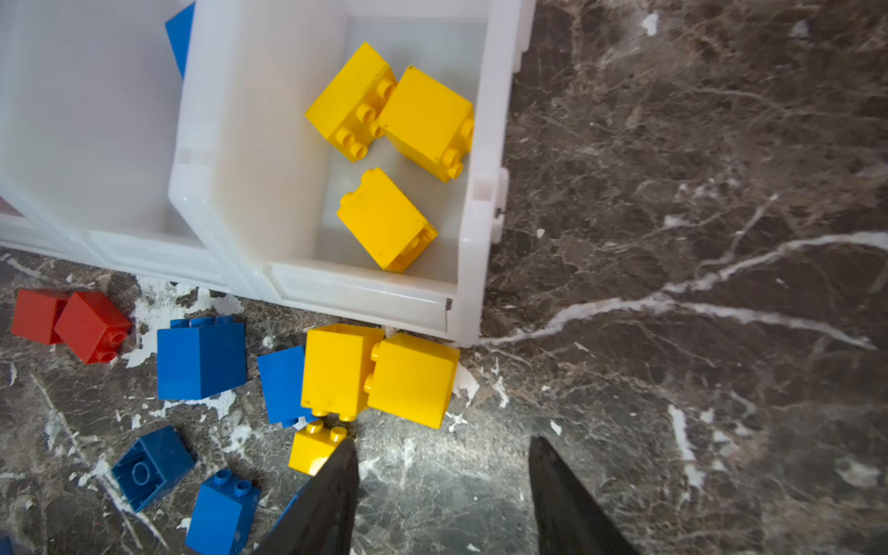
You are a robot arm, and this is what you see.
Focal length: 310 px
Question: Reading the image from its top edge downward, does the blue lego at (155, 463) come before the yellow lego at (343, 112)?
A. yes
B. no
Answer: B

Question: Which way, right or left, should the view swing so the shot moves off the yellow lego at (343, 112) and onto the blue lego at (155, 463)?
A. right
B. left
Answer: B

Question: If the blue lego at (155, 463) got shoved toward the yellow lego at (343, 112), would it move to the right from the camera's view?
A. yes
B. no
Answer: A

